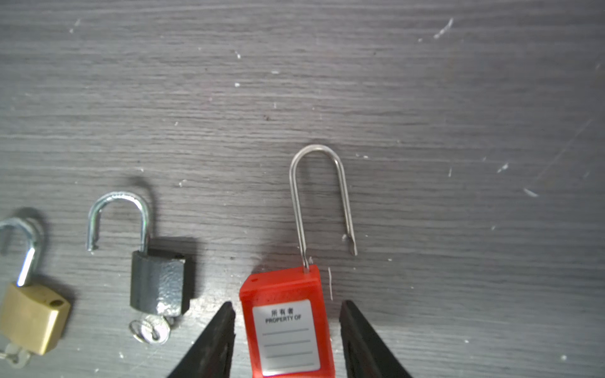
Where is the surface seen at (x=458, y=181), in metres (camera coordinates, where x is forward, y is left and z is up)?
(0.109, -0.088, 0.005)

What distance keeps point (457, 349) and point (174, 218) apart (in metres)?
0.167

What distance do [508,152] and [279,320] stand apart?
0.451 feet

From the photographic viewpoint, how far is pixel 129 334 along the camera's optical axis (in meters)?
0.124

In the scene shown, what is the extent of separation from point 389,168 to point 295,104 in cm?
6.0

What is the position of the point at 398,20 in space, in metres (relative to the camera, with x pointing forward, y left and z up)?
(0.109, -0.056, 0.082)

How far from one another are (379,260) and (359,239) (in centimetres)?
1.5

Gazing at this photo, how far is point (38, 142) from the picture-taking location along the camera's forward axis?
0.125 metres

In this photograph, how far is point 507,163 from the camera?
4.23 inches

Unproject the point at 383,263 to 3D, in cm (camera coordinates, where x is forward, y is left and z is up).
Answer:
(11.3, -5.0, -3.6)

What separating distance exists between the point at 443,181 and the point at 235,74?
12.3 cm

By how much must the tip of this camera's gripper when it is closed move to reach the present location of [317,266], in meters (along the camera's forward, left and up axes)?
(0.021, -0.017, 0.012)

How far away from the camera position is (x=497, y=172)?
10.8 centimetres

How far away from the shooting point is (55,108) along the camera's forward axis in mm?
123

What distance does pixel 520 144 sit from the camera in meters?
0.107

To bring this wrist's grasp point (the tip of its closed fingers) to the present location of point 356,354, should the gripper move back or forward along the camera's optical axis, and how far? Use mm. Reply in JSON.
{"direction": "back", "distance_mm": 20}

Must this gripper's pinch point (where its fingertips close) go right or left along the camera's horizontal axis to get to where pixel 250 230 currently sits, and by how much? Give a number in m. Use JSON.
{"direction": "left", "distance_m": 0.020}

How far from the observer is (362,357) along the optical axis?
0.068 meters

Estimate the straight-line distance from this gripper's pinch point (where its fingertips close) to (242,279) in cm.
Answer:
3.5

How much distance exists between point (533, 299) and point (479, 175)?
0.065 metres

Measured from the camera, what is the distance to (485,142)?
4.25 inches

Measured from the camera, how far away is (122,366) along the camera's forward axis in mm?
125
